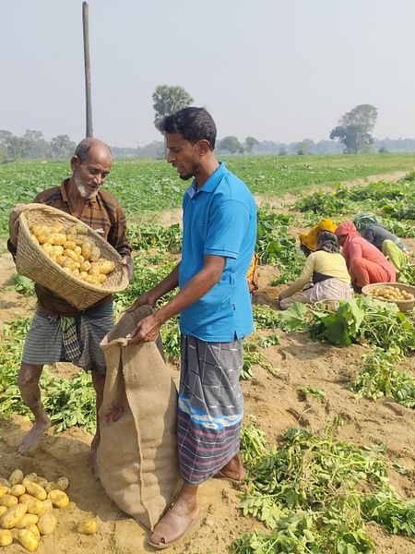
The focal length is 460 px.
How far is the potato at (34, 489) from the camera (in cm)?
271.5
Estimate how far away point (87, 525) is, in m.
2.562
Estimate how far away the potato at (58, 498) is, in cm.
273.2
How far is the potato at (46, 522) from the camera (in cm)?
256.1
